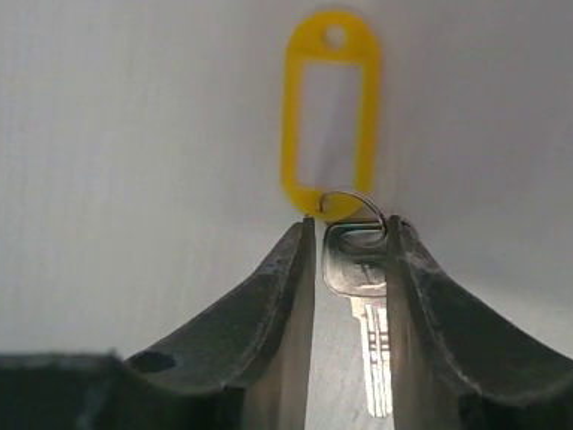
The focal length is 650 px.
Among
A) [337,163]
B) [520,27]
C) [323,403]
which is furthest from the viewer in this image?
[323,403]

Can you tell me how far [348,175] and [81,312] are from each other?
0.296 feet

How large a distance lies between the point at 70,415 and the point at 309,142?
126mm

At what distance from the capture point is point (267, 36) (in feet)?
0.50

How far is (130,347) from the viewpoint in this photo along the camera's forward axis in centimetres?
19.0

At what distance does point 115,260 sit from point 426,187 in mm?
88

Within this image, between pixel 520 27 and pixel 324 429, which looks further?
pixel 324 429

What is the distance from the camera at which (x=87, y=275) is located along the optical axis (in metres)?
0.19

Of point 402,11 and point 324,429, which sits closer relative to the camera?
point 402,11

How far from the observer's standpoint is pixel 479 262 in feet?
0.49

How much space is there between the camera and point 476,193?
0.15 meters

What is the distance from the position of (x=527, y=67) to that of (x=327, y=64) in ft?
0.15

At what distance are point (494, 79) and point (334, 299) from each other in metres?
0.07

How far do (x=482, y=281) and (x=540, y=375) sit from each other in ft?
0.28

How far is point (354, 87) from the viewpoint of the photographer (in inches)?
5.85

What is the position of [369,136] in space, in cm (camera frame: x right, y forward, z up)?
(2.0, 15.0, 1.9)

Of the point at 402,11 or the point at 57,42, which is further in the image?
the point at 57,42

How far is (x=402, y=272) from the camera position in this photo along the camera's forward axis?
0.366 feet

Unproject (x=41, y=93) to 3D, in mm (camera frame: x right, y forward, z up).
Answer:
(-65, 177, 33)

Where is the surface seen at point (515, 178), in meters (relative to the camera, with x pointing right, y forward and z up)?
(0.052, 0.142, 0.008)

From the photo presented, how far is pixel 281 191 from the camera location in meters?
0.16

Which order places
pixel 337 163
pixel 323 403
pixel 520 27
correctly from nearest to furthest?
pixel 520 27
pixel 337 163
pixel 323 403

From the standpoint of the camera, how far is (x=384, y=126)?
0.15m
